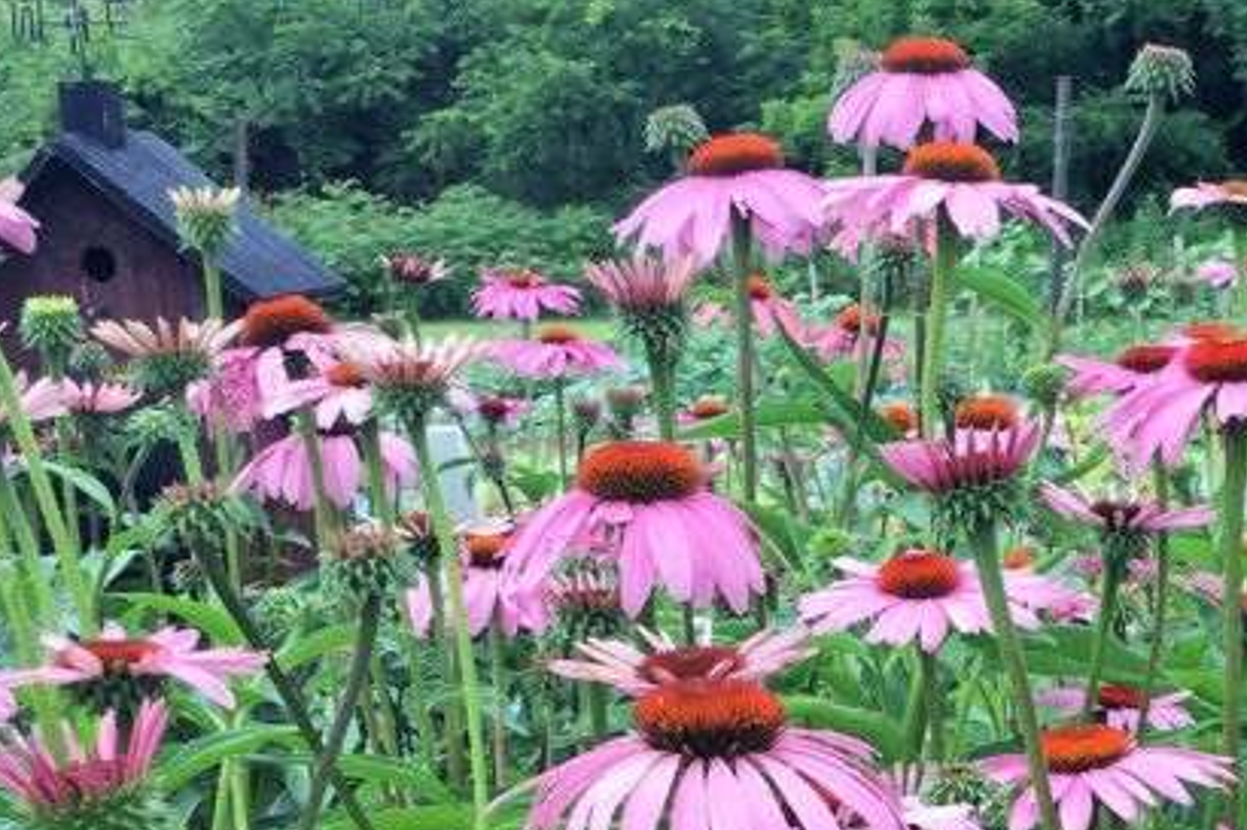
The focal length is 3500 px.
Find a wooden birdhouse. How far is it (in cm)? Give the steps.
Position in the image: (132, 226)
Edge pixels: (25, 186), (329, 293)
Size in the image = √((329 − 25)² + (293 − 186)²) = 322 px
Real size ≈ 20.3 cm
Depth = focal length × real size ÷ size in the image = 3500 × 20.3 ÷ 322 = 220.7 cm
